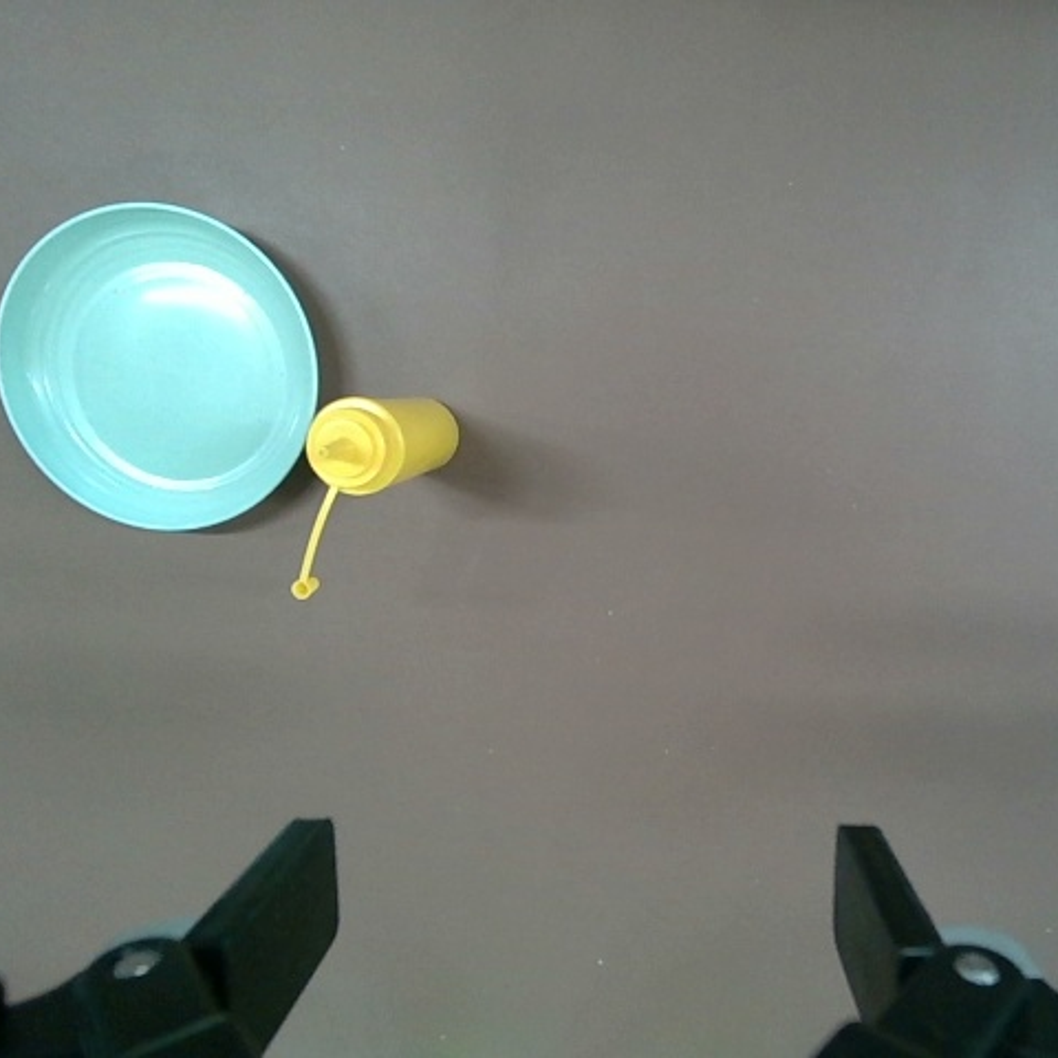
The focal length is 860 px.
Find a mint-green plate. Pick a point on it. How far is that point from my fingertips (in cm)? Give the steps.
Where the fingertips would meet: at (593, 843), depth ≈ 16.4 cm
Mint-green plate: at (155, 351), depth ≈ 53.7 cm
Ahead = object depth − fingertip depth = 53.7 − 16.4 = 37.3 cm
Right of the fingertips ≈ -30.3 cm
Down from the fingertips ≈ -17.5 cm
Total distance = √(ahead² + right² + down²) = √(37.3² + (-30.3)² + (-17.5)²) = 51.1 cm
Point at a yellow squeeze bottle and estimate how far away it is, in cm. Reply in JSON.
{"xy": [366, 446], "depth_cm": 40.9}
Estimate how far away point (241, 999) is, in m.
0.116
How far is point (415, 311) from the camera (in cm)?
54.0
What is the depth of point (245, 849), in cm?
60.3
